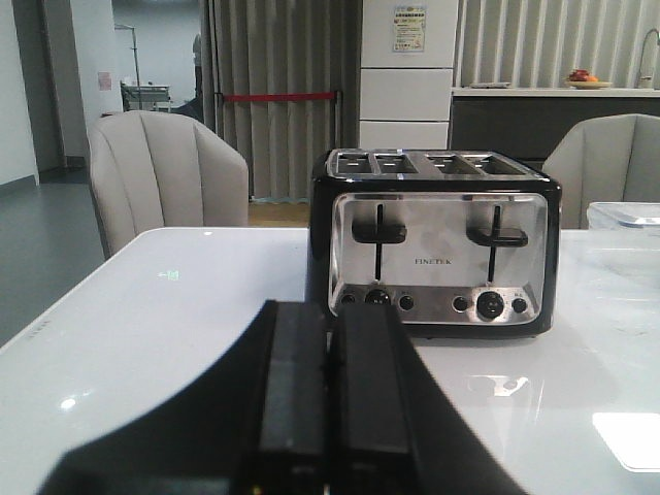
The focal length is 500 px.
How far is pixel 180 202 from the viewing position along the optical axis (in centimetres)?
158.3

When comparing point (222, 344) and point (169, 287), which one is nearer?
point (222, 344)

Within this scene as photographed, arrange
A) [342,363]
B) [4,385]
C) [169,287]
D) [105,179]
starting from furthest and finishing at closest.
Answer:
[105,179]
[169,287]
[4,385]
[342,363]

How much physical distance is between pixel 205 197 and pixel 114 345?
3.790ft

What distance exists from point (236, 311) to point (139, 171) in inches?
39.12

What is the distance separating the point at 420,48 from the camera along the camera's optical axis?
330.1cm

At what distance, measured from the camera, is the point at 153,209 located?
1.476 metres

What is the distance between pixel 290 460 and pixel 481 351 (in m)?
0.488

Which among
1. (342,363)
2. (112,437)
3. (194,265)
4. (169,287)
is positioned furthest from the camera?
(194,265)

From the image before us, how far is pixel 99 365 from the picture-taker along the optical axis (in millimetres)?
488

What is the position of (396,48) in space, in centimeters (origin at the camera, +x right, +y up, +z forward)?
(42.8, 114.7, 331.5)

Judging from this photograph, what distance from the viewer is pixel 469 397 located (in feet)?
1.457

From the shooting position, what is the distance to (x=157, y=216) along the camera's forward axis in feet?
4.897

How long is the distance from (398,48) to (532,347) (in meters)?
3.069

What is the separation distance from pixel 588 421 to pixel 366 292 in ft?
0.729

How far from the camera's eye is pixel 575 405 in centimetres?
43.5

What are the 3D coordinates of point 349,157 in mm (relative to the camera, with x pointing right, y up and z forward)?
(24, 89, 666)

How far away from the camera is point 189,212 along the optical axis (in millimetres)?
1609

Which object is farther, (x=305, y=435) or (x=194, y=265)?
(x=194, y=265)

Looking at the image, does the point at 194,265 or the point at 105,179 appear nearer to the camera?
the point at 194,265

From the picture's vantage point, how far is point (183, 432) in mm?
67

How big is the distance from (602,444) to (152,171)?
1.379 m

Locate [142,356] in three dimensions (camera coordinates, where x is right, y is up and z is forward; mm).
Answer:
(-187, -131, 505)
